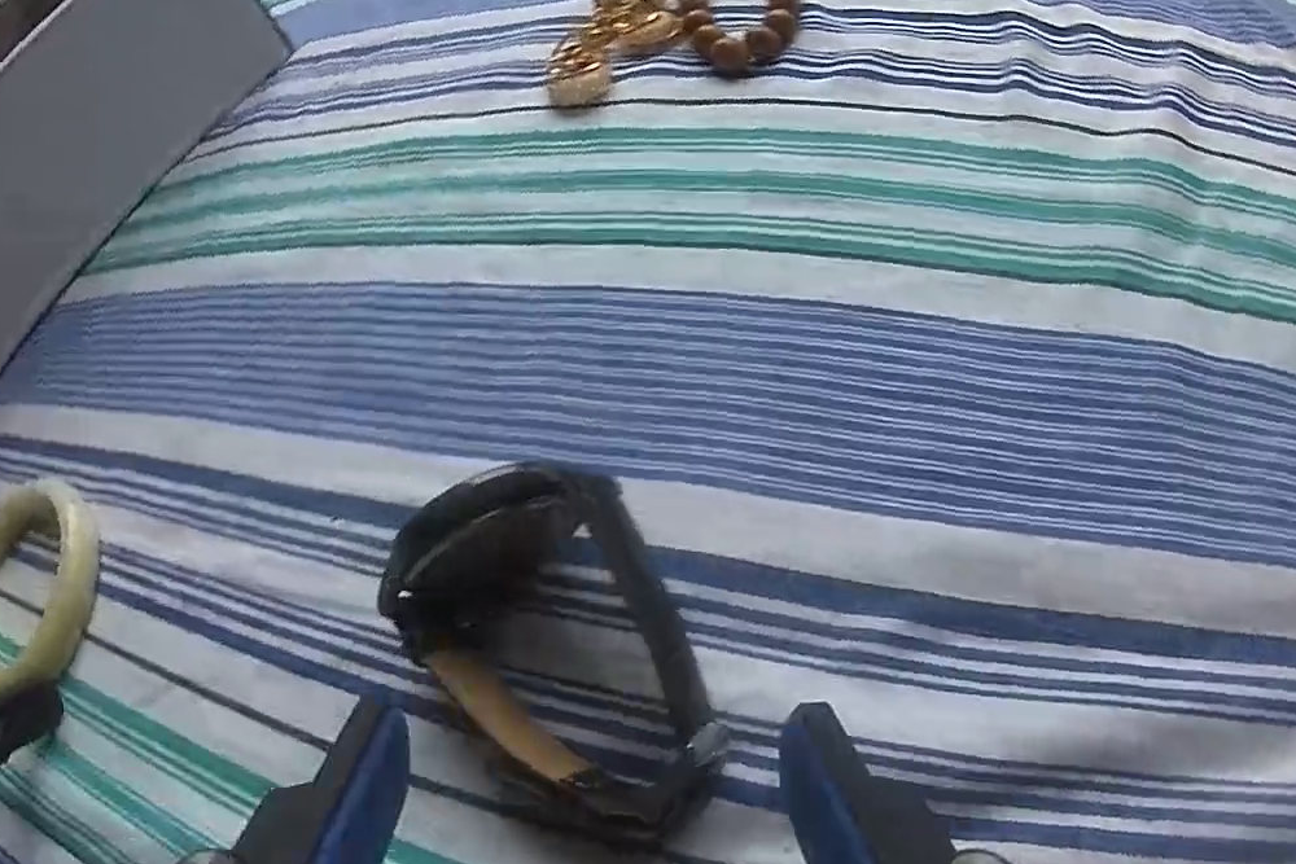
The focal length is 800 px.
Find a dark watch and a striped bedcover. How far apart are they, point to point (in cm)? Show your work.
Dark watch: pixel (490, 533), depth: about 14.4 cm
Striped bedcover: pixel (1117, 375), depth: about 14.7 cm
Gap across the image: about 13.9 cm
Depth gap = 14.7 - 14.4 = 0.3 cm
Distance = sqrt(gap across the image^2 + depth gap^2) = sqrt(13.9^2 + 0.3^2) = 13.9 cm
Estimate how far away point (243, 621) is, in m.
0.19
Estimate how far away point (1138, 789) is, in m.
0.11
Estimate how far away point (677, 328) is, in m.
0.19
